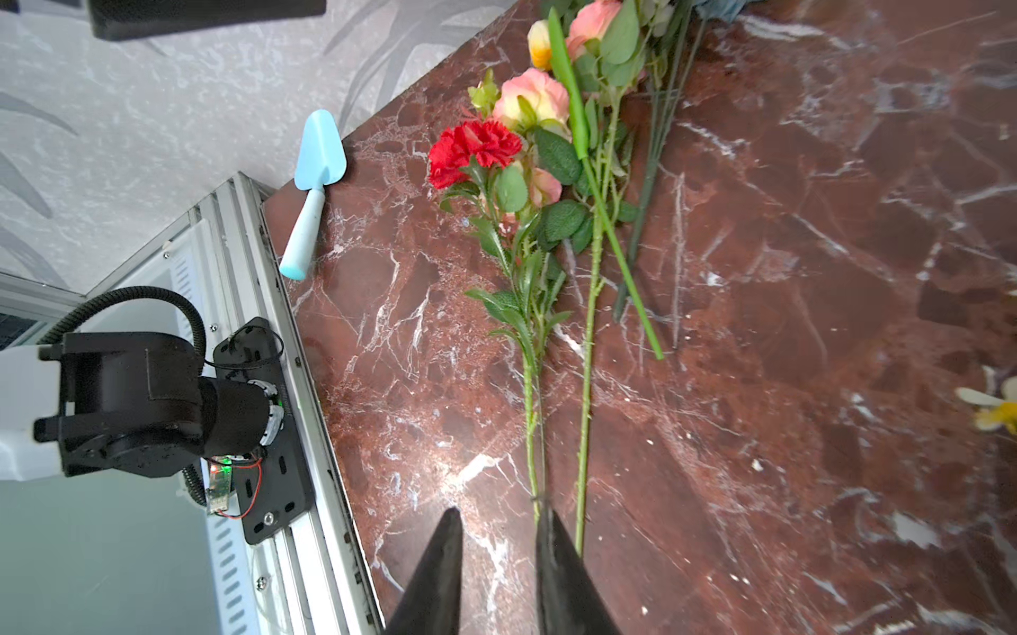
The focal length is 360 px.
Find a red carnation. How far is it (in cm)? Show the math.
Position in the image: (482, 139)
Opposite edges: (430, 164), (513, 133)
Span in pixels = √((513 − 430)² + (164 − 133)²) = 89 px
Real span ≈ 6.6 cm
Depth = focal length × real span ÷ span in pixels = 360 × 6.6 ÷ 89 = 26.7 cm
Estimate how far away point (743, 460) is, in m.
0.236
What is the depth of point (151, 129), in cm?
40.4
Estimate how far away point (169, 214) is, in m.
0.481
